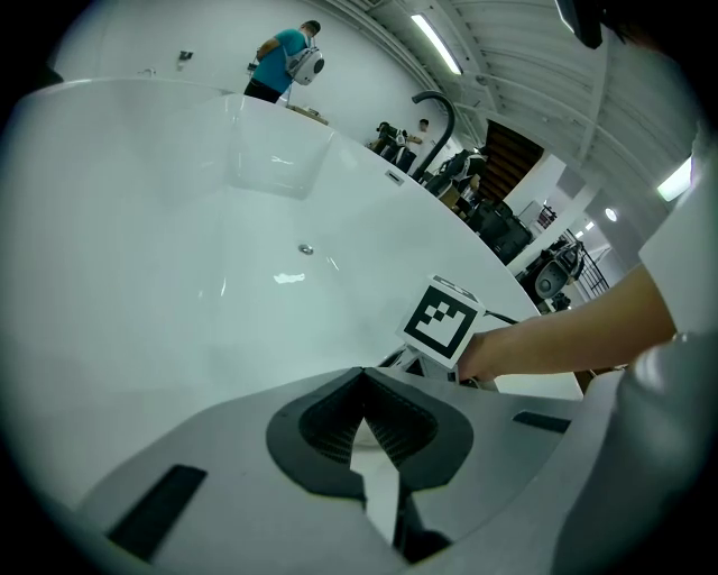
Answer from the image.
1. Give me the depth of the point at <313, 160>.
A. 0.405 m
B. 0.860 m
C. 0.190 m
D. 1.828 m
B. 0.860 m
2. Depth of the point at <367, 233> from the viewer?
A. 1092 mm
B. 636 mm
B. 636 mm
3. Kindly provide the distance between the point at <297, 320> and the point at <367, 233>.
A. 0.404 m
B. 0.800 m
A. 0.404 m
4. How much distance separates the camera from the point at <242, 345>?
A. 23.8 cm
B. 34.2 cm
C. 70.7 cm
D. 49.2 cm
B. 34.2 cm
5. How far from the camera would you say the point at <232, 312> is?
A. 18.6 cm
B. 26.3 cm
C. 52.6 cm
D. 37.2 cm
D. 37.2 cm
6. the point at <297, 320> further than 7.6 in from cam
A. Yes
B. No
A. Yes
